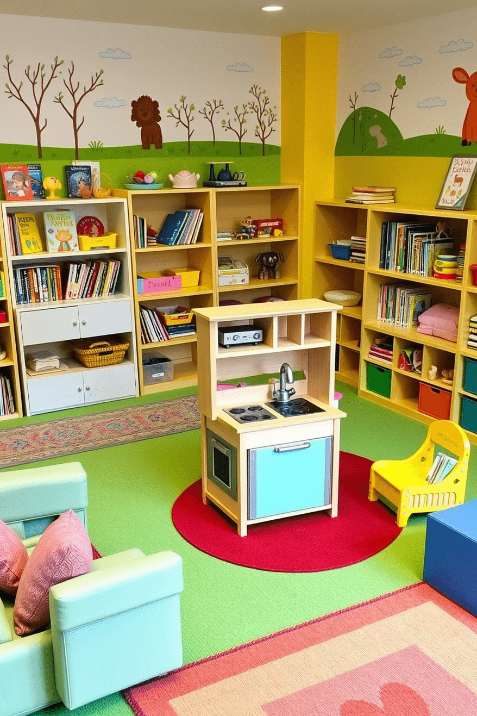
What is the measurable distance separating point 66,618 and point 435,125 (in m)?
4.22

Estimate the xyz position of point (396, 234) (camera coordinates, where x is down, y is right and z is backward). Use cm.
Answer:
(-89, 114, -514)

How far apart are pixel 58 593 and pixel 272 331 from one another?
1768 millimetres

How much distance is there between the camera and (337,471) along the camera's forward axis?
3.65 meters

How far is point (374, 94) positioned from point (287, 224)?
48.1 inches

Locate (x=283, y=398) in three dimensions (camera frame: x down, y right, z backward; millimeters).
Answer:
(212, 237, -3740)

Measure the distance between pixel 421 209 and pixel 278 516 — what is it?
251cm

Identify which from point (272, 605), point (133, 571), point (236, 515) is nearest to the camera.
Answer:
point (133, 571)

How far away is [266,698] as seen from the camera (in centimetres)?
248

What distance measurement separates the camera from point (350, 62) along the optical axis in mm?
5668

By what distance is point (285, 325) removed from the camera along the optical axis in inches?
152

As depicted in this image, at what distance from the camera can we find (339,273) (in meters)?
6.18

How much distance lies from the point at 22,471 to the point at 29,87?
3.16 m

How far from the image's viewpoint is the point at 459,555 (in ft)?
9.67

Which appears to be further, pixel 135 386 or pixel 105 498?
pixel 135 386

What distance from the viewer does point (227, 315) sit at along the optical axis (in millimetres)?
3409

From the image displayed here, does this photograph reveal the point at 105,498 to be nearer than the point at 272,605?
No

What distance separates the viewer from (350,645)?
2744mm

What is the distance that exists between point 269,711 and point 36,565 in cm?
94

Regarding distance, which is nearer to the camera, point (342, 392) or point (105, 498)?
point (105, 498)

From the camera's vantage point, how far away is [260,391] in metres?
3.82

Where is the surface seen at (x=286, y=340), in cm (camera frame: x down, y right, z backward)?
(-9, 25, -375)

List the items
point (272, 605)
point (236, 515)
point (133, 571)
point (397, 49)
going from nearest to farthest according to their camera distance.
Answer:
1. point (133, 571)
2. point (272, 605)
3. point (236, 515)
4. point (397, 49)
